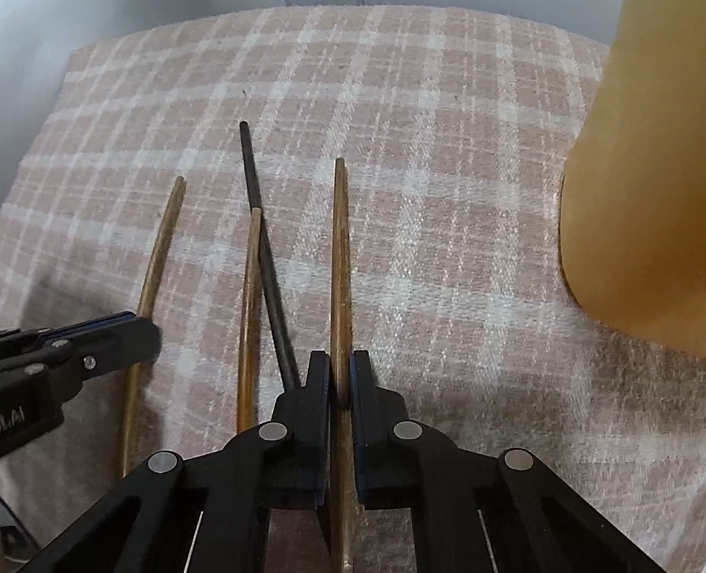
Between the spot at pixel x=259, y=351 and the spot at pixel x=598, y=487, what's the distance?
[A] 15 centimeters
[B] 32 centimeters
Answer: [A]
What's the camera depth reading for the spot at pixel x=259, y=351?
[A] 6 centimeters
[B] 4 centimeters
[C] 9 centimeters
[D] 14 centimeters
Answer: [D]
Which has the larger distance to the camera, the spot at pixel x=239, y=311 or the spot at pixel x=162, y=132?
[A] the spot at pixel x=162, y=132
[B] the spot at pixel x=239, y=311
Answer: [A]
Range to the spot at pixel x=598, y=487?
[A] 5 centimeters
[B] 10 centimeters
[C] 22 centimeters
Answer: [B]
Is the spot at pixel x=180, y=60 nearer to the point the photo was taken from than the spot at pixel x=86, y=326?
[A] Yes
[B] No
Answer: [B]
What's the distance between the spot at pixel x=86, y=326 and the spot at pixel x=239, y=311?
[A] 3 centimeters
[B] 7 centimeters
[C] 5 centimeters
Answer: [B]
